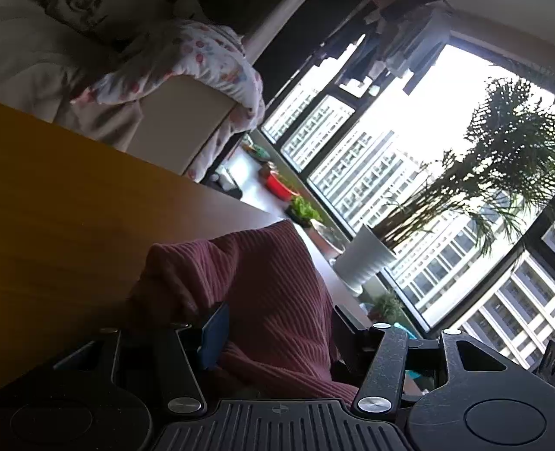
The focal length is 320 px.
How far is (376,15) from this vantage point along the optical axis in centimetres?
211.3

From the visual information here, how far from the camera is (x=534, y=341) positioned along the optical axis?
150.4 centimetres

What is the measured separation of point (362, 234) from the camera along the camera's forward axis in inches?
81.30

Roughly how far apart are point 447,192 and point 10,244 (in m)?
2.20

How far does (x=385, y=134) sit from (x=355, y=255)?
1312 millimetres

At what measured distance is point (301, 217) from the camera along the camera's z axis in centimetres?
266.6

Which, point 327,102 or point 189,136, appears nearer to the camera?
point 189,136

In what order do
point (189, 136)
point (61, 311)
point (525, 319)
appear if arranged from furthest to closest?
1. point (525, 319)
2. point (189, 136)
3. point (61, 311)

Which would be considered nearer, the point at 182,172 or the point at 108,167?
the point at 108,167

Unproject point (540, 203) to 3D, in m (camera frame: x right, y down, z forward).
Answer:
(1.731, -0.159, 1.599)

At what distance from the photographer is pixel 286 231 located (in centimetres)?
19.1

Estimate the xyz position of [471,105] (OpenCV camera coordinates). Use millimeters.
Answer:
(1484, -930, 2043)

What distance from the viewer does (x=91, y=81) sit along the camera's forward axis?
0.62 metres

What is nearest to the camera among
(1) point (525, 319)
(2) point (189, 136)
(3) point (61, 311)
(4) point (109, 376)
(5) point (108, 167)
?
(4) point (109, 376)

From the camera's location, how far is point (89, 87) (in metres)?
0.61

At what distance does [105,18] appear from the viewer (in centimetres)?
90.2

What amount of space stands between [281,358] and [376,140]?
294.1cm

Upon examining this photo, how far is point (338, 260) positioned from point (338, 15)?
1.55 metres

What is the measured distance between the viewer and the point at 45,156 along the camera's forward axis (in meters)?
0.21

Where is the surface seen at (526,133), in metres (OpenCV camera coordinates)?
(1.658, -0.628, 1.621)

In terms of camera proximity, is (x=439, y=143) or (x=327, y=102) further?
(x=327, y=102)

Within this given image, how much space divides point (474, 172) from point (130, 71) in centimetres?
205.4

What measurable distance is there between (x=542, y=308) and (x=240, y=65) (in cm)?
218.5
